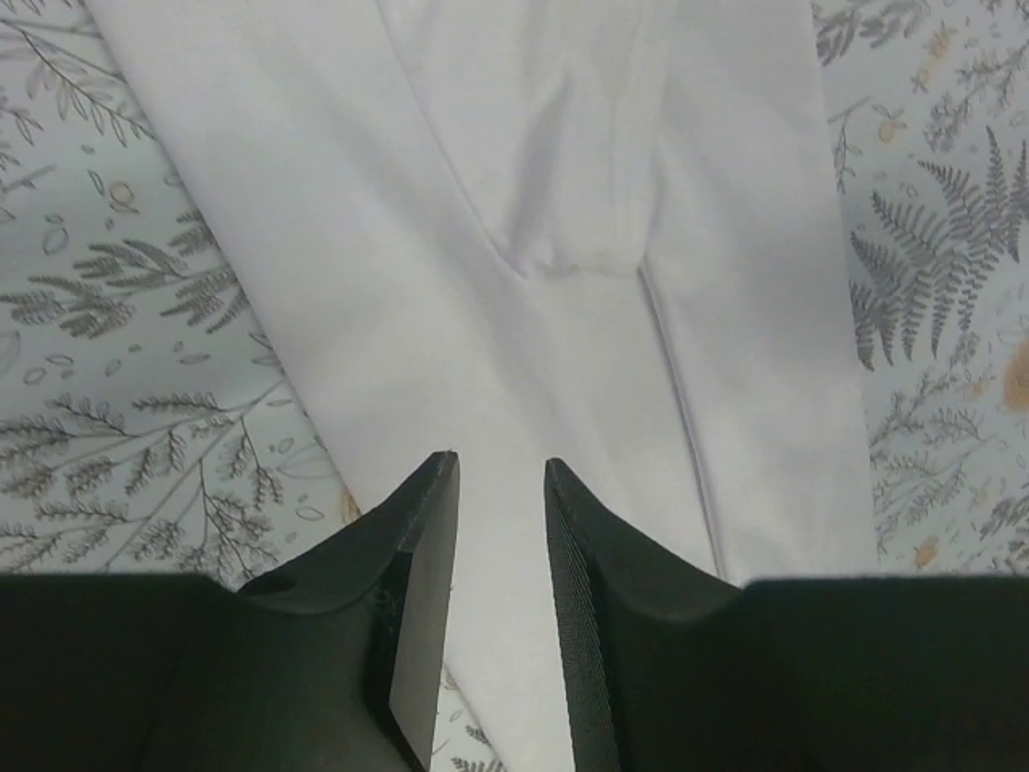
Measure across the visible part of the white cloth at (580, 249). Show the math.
Actual size ~ 23.8 cm
Endpoints: (302, 400), (822, 118)
Size in the image = sqrt((822 - 302)**2 + (400 - 118)**2) = 592 px
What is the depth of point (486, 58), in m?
0.210
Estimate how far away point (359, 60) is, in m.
0.197
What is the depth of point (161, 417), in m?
0.207
